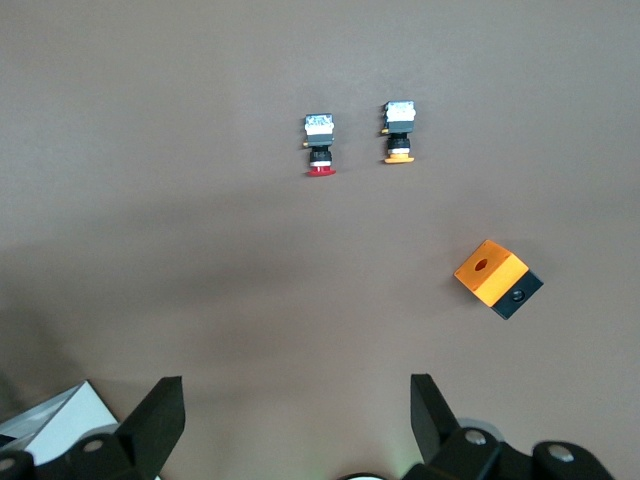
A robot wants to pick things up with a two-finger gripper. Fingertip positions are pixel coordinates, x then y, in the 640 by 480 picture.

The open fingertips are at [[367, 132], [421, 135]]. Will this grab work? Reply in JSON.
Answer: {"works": true}

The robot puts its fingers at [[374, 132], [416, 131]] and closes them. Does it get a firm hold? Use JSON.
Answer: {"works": true}

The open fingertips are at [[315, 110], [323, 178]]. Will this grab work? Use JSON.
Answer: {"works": true}

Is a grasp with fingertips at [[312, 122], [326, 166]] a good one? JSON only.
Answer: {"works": false, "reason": "too_narrow"}

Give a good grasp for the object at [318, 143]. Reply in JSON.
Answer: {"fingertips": [[297, 145], [339, 144]]}

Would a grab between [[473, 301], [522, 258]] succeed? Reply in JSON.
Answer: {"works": true}

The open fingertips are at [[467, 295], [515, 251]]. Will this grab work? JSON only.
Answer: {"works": true}

